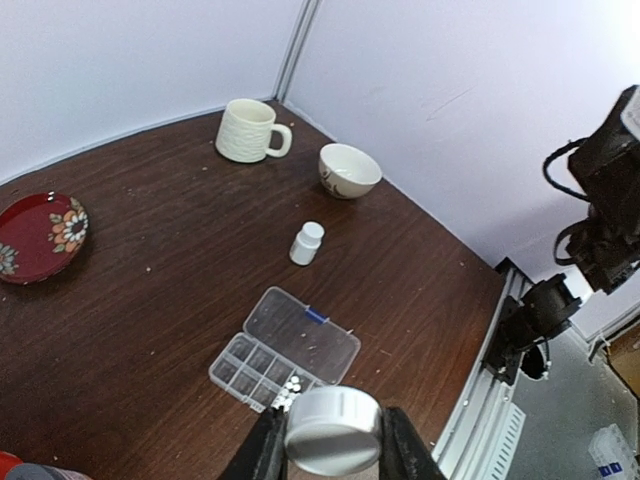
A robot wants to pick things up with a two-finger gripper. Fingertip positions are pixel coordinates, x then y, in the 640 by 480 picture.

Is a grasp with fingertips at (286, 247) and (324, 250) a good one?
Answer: Yes

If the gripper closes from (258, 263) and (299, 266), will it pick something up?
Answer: No

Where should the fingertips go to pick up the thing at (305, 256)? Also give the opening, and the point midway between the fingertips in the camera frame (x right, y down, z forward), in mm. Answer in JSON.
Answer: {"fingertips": [[288, 237], [323, 253]], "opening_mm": 53, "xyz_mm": [-32, -6, 467]}

